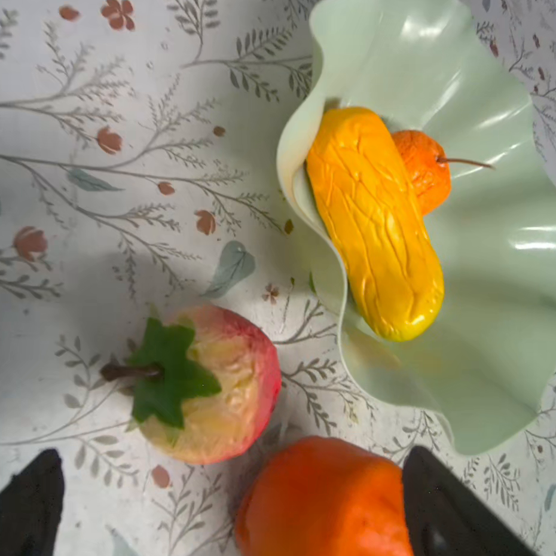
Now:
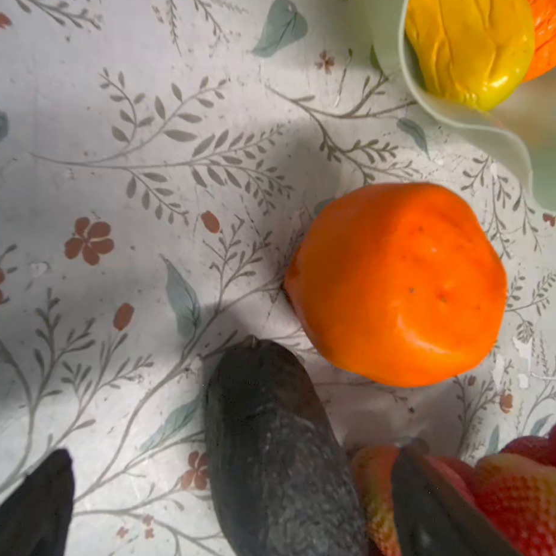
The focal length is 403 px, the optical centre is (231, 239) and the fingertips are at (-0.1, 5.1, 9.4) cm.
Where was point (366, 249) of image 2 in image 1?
[316, 548]
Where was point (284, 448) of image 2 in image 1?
out of view
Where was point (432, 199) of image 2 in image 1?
[373, 481]
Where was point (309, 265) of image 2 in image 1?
[259, 539]
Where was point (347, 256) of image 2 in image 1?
[297, 548]
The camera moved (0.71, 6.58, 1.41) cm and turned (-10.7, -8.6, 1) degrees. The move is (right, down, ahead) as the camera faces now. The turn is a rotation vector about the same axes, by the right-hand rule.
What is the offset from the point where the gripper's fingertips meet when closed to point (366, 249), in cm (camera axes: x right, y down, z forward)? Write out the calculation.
Same point in image 1: (316, 548)
Lens distortion: small, but non-square pixels can throw off triangulation
Estimated depth ~ 12.8 cm
Right of the camera = (x - centre x) * depth / focal length = (366 - 231) * 12.8 / 403 = 4.3 cm
Down from the camera = (y - centre y) * depth / focal length = (249 - 239) * 12.8 / 403 = 0.3 cm
Offset = (right, down, depth) - fingertips = (4.3, 0.3, 12.8) - (-0.1, 5.1, 9.4) = (4.4, -4.8, 3.4) cm
Would closing now pinch that exact spot? no
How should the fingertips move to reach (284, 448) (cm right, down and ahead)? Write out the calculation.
Same point in image 1: out of view, so can't triangulate
Estimated depth ~ 13.1 cm
Right of the camera ~ 1.7 cm
Down from the camera ~ 6.3 cm
Offset = (right, down, depth) - fingertips = (1.7, 6.3, 13.1) - (-0.1, 5.1, 9.4) = (1.8, 1.2, 3.7) cm
Would closing now pinch that exact spot? no
